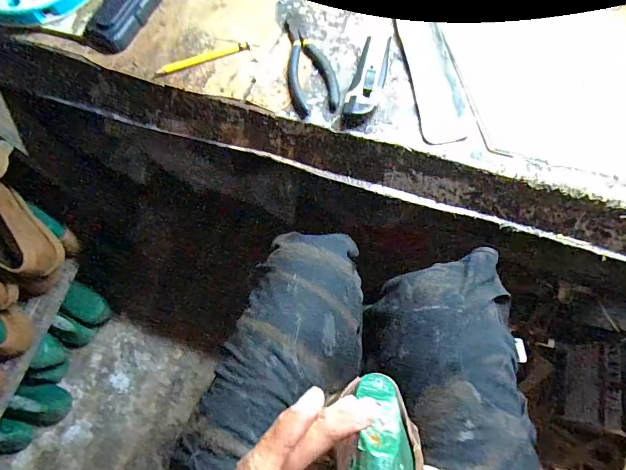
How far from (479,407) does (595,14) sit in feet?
1.59

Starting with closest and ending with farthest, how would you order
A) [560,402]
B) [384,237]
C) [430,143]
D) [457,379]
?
[457,379] < [430,143] < [384,237] < [560,402]

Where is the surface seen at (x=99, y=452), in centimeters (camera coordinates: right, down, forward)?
(-44.7, 45.5, 86.5)

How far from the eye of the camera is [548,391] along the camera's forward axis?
81.4 centimetres

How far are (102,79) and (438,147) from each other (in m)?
0.43

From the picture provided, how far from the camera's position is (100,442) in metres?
0.87

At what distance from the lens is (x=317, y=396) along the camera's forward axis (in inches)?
8.69

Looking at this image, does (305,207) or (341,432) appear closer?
(341,432)

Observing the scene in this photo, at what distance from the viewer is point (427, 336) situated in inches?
15.74

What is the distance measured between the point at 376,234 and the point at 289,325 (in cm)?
31.3

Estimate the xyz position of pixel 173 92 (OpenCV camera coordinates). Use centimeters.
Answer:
(-17.0, -17.3, 50.3)

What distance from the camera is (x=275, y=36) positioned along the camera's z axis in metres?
0.51

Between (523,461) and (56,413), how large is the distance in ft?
3.08

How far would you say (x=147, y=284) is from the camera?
3.038ft

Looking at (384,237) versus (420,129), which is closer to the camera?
(420,129)

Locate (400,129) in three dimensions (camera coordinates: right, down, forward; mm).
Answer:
(97, -118, 461)

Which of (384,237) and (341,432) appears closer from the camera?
(341,432)

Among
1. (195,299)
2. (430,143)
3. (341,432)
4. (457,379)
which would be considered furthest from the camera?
(195,299)

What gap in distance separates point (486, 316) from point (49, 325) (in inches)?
31.94

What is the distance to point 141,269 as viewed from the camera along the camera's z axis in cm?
91.6

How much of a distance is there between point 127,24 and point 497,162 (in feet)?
1.53

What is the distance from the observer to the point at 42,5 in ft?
1.63

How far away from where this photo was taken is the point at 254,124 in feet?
1.65
